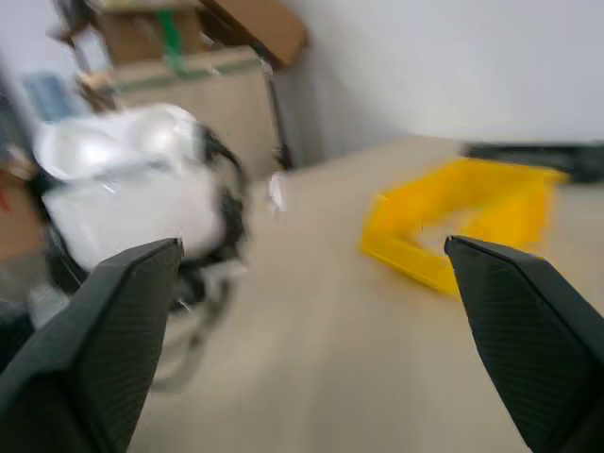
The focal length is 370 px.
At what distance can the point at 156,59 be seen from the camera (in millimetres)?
906

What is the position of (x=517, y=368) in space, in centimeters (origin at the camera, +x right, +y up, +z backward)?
(4.3, -2.8, -7.2)

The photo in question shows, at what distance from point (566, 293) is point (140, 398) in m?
0.08

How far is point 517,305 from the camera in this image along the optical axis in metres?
0.07

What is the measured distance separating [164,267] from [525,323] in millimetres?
77

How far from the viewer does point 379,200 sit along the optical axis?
1.339 ft

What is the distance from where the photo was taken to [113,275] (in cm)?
7.1

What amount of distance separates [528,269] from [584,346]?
0.059 ft

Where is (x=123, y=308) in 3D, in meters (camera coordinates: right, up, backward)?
(-0.031, -0.015, -0.067)

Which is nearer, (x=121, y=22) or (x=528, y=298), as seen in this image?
(x=528, y=298)

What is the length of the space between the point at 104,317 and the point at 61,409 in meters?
0.01

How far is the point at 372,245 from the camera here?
1.392 ft

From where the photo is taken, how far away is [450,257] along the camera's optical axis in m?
0.10

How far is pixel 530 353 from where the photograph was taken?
68 millimetres

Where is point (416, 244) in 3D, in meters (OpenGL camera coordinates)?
(0.137, -0.021, -0.421)

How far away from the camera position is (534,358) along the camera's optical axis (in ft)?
0.22

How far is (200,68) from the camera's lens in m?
0.93

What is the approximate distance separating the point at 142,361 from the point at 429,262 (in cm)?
32.3
